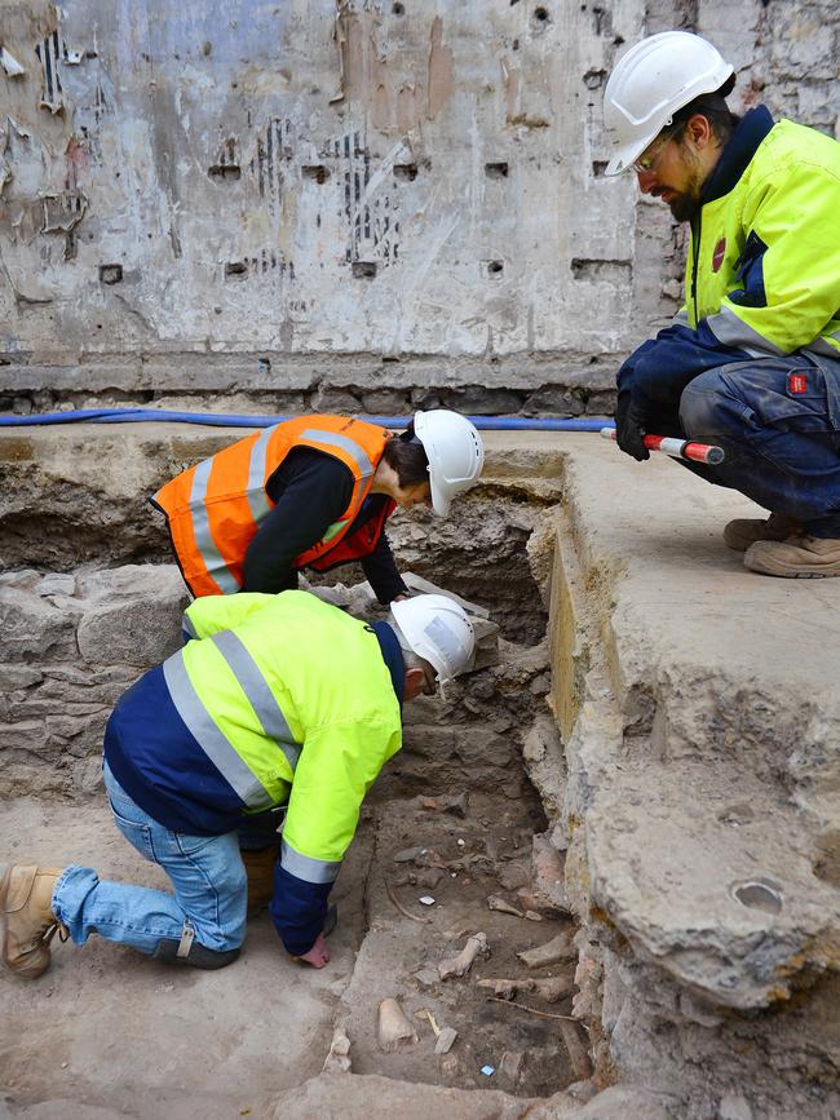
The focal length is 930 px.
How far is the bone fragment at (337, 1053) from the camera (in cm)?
227.7
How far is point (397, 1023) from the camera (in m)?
2.410
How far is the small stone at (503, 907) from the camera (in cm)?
306.2
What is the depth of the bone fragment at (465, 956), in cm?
275.2
